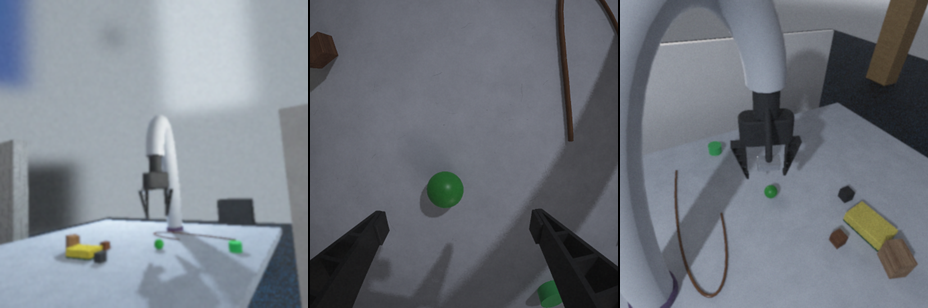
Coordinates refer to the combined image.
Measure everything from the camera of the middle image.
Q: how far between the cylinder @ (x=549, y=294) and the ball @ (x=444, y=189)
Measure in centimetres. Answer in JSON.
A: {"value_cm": 26.3}
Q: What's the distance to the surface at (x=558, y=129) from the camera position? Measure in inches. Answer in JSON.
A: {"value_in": 8.4}
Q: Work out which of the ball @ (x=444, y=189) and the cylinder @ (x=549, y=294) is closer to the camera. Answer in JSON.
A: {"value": "ball"}
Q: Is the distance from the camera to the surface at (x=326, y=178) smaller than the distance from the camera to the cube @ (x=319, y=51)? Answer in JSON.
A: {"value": false}
